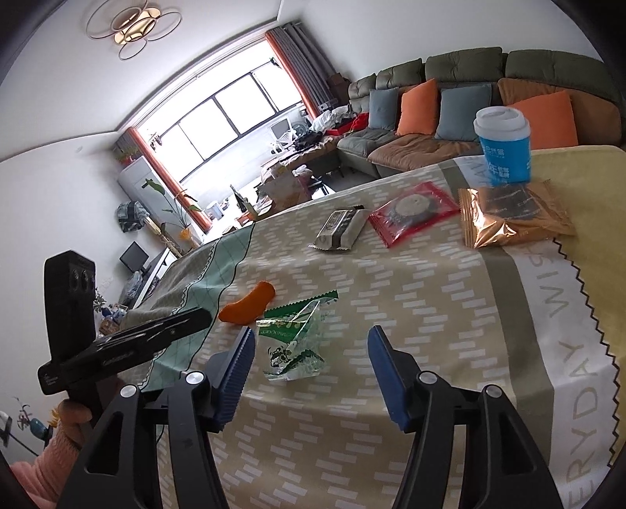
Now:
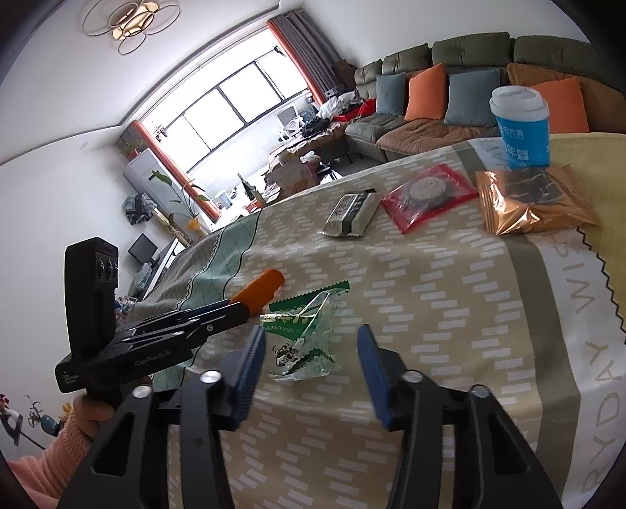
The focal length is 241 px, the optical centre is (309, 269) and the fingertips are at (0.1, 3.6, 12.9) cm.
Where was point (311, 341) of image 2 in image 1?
[303, 343]
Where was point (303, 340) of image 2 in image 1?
[295, 343]
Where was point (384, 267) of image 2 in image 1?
[370, 278]
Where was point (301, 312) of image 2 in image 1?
[293, 318]
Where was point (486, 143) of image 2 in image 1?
[471, 161]
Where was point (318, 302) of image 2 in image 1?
[309, 310]
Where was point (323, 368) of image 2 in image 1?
[314, 368]
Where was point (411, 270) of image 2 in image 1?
[394, 280]
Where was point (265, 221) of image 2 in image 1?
[259, 234]
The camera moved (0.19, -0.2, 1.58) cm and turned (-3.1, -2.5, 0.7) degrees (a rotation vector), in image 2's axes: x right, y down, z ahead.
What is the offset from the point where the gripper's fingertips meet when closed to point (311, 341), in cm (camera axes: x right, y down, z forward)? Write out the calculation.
In image 1: (303, 343)
Lens distortion: small
Without the rotation = (303, 343) rotated by (3.1, 2.5, -0.7) degrees = (314, 329)
Disparity in y = 329 - 341 = -12 px
Pixels from centre = 329 - 269 = 60 px
Depth = (focal length × move down - pixels from centre × move ahead) / disparity = (241 × (-0.2) - 60 × 1.58) / (-12) = (-48.2 - 94.8) / (-12) = -143 / (-12) = 11.9 cm
Right of the camera = (x - centre x) × depth / focal length = (311 - 309) × 11.9 / 241 = 0.1 cm
Down from the camera = (y - centre y) × depth / focal length = (341 - 269) × 11.9 / 241 = 3.6 cm
Offset = (right, down, depth) - fingertips = (0.1, 3.6, 11.9) - (0.1, 3.6, 12.9) = (0.0, 0.0, -1.0) cm
Between the fingers? yes
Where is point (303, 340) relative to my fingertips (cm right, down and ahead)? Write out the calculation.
In image 1: (295, 343)
Lens distortion: small
Without the rotation = (295, 343) rotated by (3.1, 2.5, -0.7) degrees = (306, 329)
Disparity in y = 329 - 340 = -11 px
Pixels from centre = 329 - 269 = 60 px
Depth = (focal length × move down - pixels from centre × move ahead) / disparity = (241 × (-0.2) - 60 × 1.58) / (-11) = (-48.2 - 94.8) / (-11) = -143 / (-11) = 13.0 cm
Right of the camera ≈ -0.3 cm
Down from the camera ≈ 4.0 cm
Offset = (right, down, depth) - fingertips = (-0.3, 4.0, 13.0) - (0.1, 3.6, 12.9) = (-0.4, 0.4, 0.1) cm
Between the fingers? yes
